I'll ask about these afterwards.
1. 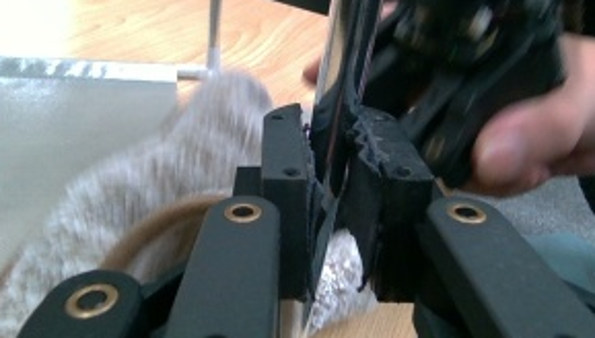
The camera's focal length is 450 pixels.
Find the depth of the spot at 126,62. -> 14.0 in
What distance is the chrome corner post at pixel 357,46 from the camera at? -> 3.6 in
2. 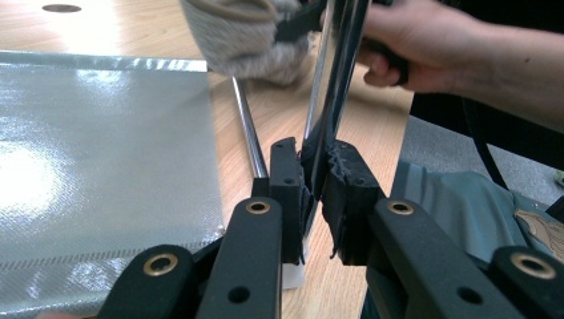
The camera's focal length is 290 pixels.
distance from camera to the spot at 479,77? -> 10.0 in
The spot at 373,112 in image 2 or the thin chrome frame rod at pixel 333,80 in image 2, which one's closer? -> the thin chrome frame rod at pixel 333,80 in image 2
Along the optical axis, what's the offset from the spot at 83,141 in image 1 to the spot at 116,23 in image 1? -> 6.5 in
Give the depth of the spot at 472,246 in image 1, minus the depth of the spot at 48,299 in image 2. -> -2.2 in
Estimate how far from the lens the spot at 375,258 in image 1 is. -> 3.4 in
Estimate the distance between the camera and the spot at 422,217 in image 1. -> 3.2 in
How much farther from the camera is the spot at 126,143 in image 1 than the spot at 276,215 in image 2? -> 7.9 in
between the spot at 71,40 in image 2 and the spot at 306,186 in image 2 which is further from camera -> the spot at 71,40 in image 2
